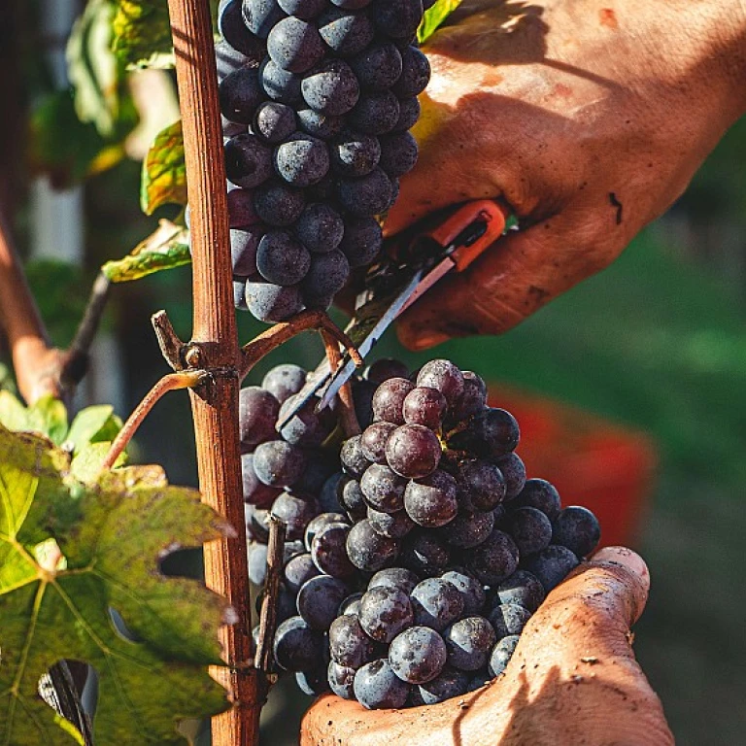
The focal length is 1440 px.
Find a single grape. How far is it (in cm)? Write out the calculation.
Pixel: (256, 416)
Edges: (255, 445), (257, 386)
Size in the image = sqrt((257 - 255)^2 + (445 - 386)^2) = 59 px
True size ≈ 1.5 cm
Depth = focal length * true size / size in the image = 1440 * 1.5 / 59 = 36.6 cm
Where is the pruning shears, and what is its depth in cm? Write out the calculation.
Pixel: (407, 284)
Edges: (277, 425), (487, 200)
Size in the image = sqrt((487 - 277)^2 + (425 - 200)^2) = 308 px
True size ≈ 8.5 cm
Depth = focal length * true size / size in the image = 1440 * 8.5 / 308 = 39.7 cm
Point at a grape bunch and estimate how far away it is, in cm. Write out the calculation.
Pixel: (421, 547)
Edges: (359, 701), (485, 387)
Size in the image = sqrt((485 - 359)^2 + (701 - 387)^2) = 338 px
True size ≈ 8.0 cm
Depth = focal length * true size / size in the image = 1440 * 8.0 / 338 = 34.1 cm
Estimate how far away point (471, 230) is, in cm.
41.1
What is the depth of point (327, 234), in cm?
34.1
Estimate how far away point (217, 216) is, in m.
0.32
